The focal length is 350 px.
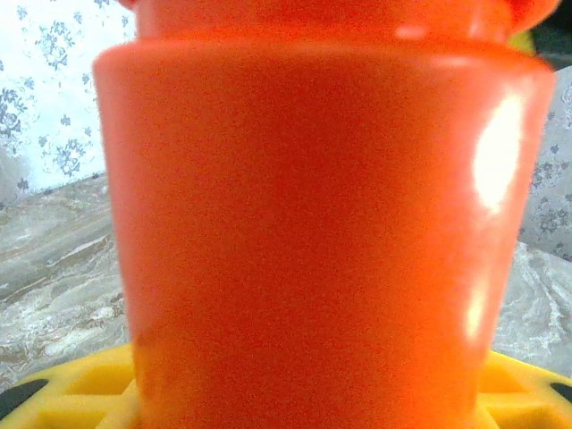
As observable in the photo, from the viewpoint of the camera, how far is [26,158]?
1.276ft

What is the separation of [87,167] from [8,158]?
0.10 metres

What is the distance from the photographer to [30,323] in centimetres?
27.3

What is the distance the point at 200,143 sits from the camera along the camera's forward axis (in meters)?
0.04

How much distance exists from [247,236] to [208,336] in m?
0.01

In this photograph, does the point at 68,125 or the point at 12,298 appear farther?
the point at 68,125

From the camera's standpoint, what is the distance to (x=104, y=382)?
68 mm

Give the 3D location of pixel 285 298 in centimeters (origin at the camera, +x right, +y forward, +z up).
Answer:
(-0.1, 4.4, -1.1)

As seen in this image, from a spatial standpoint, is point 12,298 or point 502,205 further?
point 12,298

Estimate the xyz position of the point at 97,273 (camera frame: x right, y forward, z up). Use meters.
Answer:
(-0.182, 0.329, -0.056)

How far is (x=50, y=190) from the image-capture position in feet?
1.39

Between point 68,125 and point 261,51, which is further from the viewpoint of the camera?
point 68,125

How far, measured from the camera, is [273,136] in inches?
1.56

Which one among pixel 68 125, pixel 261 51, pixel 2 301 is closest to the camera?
pixel 261 51

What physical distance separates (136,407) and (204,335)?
0.02 metres

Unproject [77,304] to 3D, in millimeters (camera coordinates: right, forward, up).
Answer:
(-182, 296, -76)

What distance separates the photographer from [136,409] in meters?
0.06

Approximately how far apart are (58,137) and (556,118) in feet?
2.34

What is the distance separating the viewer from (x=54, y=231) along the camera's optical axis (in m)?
0.37

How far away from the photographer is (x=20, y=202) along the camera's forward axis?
0.39 m

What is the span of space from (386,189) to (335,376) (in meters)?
0.03

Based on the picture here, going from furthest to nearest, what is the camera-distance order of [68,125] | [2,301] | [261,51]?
[68,125]
[2,301]
[261,51]

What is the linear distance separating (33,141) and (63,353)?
0.26 m
